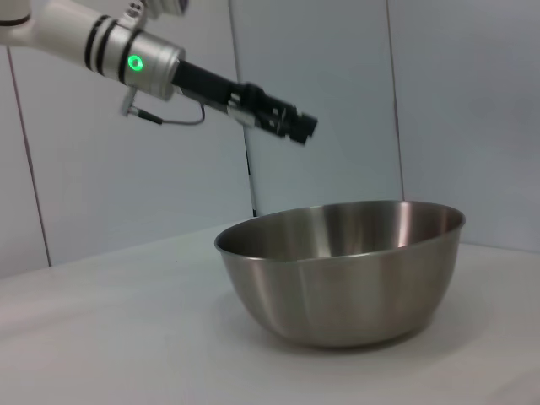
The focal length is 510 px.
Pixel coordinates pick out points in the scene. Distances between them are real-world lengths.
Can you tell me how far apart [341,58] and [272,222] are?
1.160 feet

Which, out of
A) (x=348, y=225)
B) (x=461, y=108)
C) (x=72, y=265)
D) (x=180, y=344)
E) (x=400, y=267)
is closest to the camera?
(x=400, y=267)

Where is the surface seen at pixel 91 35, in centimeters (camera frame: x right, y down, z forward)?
(-16.6, -15.2, 46.6)

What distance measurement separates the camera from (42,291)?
69.7 cm

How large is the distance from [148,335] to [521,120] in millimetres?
470

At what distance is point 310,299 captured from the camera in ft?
1.26

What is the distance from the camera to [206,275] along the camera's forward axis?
0.68 m

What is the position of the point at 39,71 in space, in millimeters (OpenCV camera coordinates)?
(-369, -207, 805)

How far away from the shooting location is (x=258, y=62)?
0.94 m

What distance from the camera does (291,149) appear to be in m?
0.92

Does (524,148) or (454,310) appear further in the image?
(524,148)

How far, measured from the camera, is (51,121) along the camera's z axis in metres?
0.82

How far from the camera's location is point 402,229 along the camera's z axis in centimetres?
51.6

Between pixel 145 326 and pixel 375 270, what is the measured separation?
0.26 metres

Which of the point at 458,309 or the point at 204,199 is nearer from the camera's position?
the point at 458,309

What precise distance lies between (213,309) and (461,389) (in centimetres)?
28.1

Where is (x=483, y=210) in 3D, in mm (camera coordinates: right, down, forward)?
(263, 9, 650)

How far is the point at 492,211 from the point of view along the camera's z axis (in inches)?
25.27

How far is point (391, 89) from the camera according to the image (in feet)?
2.37

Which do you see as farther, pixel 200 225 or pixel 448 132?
pixel 200 225

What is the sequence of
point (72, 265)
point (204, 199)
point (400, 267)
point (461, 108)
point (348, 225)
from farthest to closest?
point (204, 199), point (72, 265), point (461, 108), point (348, 225), point (400, 267)

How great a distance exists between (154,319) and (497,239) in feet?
1.39

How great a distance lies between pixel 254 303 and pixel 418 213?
193 millimetres
